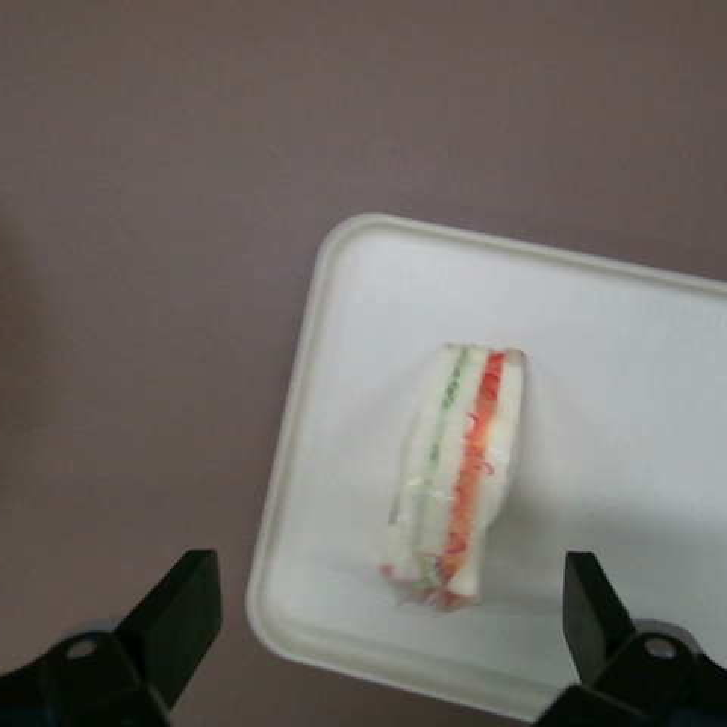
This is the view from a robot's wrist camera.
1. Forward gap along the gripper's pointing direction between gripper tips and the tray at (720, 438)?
16.4 centimetres.
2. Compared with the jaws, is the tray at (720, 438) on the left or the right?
Confirmed: right.
